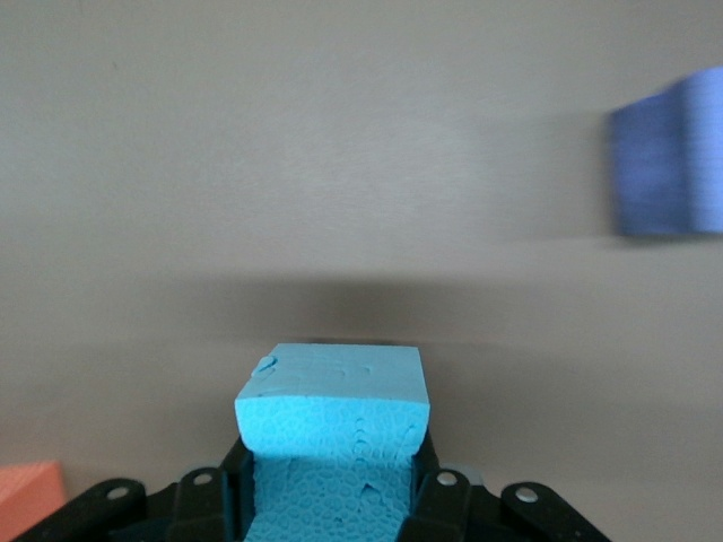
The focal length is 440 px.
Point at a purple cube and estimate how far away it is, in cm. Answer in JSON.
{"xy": [669, 158], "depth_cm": 17.3}
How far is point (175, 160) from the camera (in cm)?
21.8
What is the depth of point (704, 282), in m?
0.221
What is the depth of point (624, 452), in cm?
23.1
